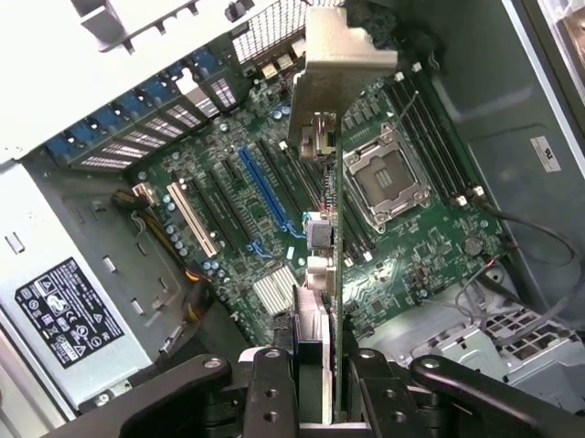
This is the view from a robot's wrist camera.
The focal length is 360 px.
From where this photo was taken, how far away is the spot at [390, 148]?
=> roughly 37.7 cm
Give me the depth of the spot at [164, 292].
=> roughly 32.8 cm
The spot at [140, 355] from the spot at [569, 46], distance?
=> roughly 35.2 cm
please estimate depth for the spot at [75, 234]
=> roughly 24.9 cm
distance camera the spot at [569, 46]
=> roughly 22.8 cm
